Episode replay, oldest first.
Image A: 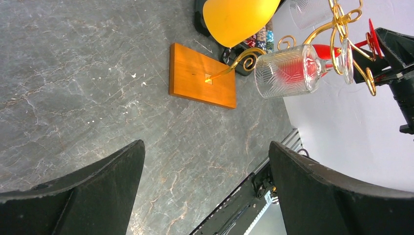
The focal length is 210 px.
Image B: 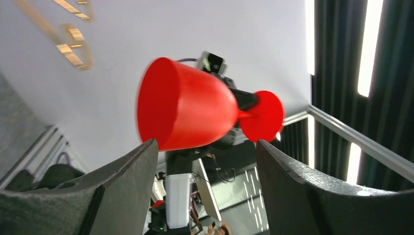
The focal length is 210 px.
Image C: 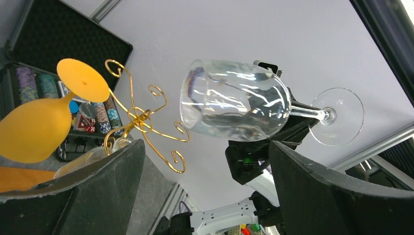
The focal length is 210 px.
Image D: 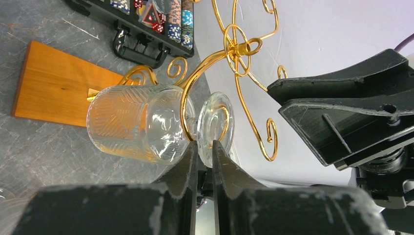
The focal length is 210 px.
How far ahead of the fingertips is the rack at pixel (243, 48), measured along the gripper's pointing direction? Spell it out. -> Eleven centimetres
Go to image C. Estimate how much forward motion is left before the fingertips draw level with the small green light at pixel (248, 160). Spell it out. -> Thirteen centimetres
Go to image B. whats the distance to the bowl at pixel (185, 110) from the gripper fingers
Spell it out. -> Three centimetres
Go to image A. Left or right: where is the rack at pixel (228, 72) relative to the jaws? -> Right
